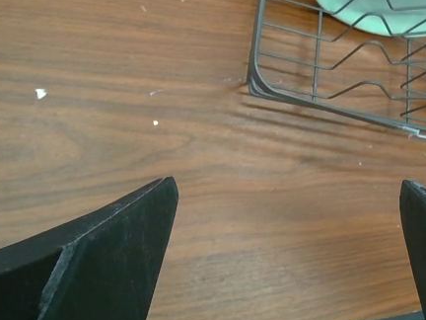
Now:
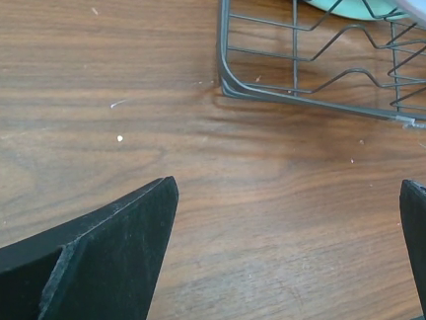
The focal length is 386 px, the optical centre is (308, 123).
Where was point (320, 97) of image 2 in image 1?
[336, 103]
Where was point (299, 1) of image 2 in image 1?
[324, 14]
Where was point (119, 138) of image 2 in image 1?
[155, 123]
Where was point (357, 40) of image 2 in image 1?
[375, 53]
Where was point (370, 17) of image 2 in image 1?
[388, 34]
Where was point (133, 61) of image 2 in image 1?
[173, 56]
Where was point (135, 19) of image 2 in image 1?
[178, 18]
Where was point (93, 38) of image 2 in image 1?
[140, 32]
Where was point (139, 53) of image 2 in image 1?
[178, 49]
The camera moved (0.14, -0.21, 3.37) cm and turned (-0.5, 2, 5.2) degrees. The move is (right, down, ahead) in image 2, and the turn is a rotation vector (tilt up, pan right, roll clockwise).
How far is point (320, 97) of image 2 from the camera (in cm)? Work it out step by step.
Match in image 1: (336, 103)
Lens distortion: small
With the camera's turn undone = (336, 103) rotated by (0.5, -2, -5.2) degrees = (320, 98)
Shift in y = 98 - 97 = 1 px, too small to triangulate
Depth by eye: about 36.5 cm
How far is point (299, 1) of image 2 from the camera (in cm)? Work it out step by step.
Match in image 1: (324, 14)
Lens distortion: small
With the camera's turn undone = (324, 14) rotated by (0.5, -2, -5.2) degrees = (300, 10)
Shift in y = 10 - 1 = 9 px, too small to triangulate
Depth by eye: about 37.3 cm
